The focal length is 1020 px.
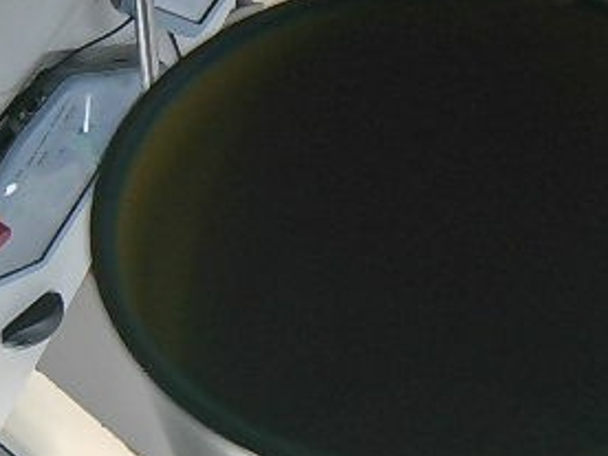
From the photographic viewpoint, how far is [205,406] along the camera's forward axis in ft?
0.348

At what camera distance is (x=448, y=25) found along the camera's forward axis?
14.1 centimetres

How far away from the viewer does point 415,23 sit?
14.1 centimetres

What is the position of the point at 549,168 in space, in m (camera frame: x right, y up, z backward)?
(0.035, 0.009, -0.145)

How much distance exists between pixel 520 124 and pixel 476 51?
0.012 metres

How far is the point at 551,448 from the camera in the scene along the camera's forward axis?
149mm

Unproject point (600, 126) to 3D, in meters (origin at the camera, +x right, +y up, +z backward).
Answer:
(0.041, 0.014, -0.138)

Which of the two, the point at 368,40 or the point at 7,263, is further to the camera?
the point at 7,263

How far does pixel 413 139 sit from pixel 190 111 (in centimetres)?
3.2

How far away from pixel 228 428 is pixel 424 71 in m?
0.064

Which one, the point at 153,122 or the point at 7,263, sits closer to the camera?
the point at 153,122

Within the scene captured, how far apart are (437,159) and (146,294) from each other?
0.152 feet

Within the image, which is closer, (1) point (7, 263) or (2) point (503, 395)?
(2) point (503, 395)

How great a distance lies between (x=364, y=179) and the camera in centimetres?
15.0

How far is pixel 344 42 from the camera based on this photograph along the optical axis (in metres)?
0.143

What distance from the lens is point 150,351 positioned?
120mm

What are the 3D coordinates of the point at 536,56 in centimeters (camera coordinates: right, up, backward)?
(3.2, 2.3, -13.8)

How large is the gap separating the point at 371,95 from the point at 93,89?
0.889 metres

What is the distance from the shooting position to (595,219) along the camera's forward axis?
0.143 metres

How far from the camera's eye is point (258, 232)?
14.9 cm

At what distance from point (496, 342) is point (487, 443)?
1.6 centimetres
